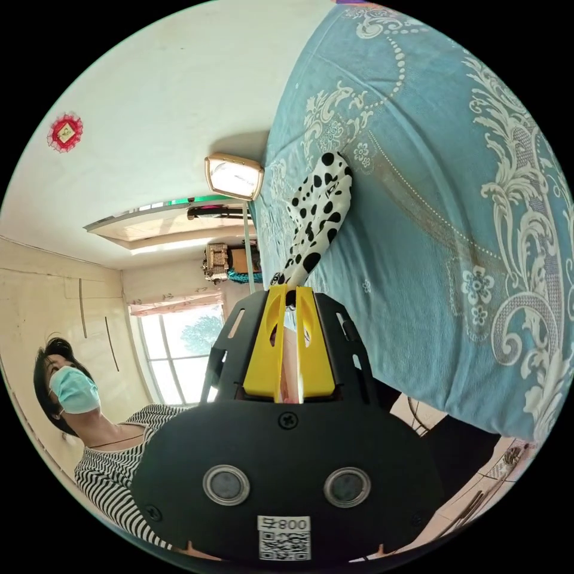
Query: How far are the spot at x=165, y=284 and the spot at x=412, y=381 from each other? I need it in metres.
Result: 4.53
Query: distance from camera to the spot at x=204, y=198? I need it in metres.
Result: 1.42
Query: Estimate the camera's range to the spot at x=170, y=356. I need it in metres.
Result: 3.79
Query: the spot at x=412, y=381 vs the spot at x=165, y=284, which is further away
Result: spot at x=165, y=284
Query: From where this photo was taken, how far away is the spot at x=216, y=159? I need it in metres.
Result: 0.86
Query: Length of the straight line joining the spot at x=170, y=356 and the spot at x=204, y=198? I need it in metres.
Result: 4.37
